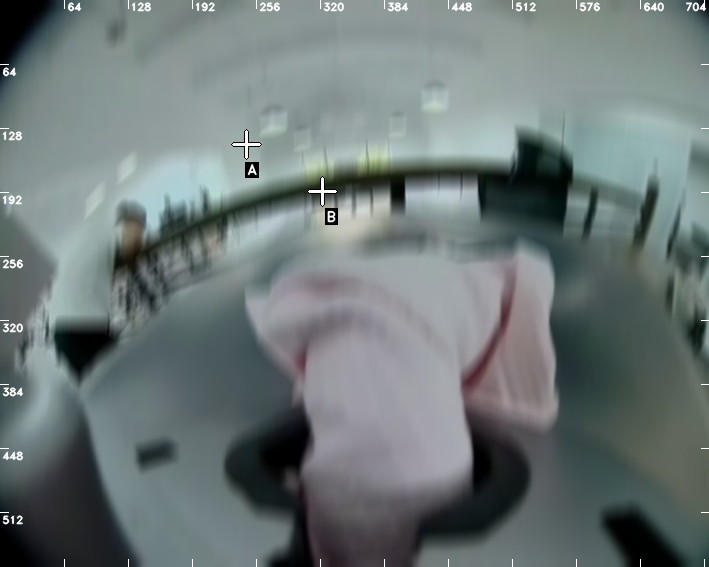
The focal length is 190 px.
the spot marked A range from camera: 3.86 metres
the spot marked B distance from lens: 0.61 metres
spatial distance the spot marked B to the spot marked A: 5.04 metres
